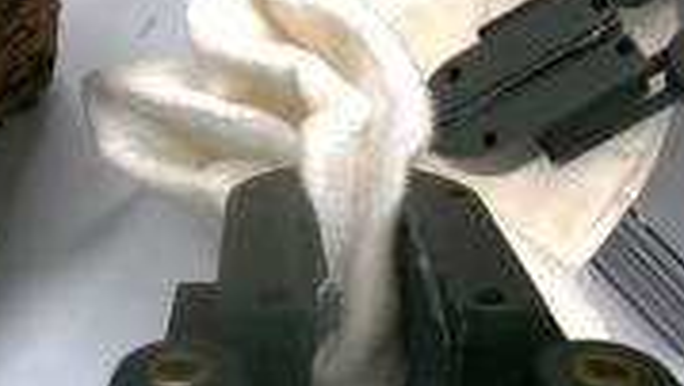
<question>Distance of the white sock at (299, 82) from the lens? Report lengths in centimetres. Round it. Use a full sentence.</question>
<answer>Seen from the camera, the white sock at (299, 82) lies at a depth of 10 cm.</answer>
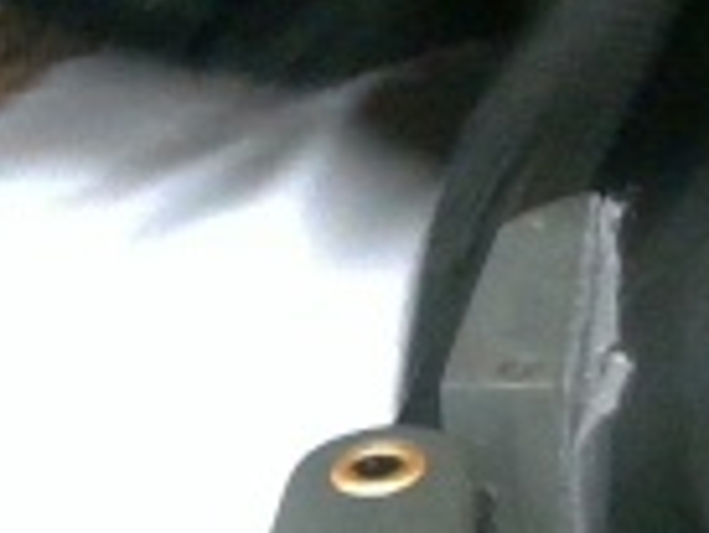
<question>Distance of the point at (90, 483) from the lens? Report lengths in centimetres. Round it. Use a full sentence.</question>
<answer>Seen from the camera, the point at (90, 483) lies at a depth of 13 cm.</answer>
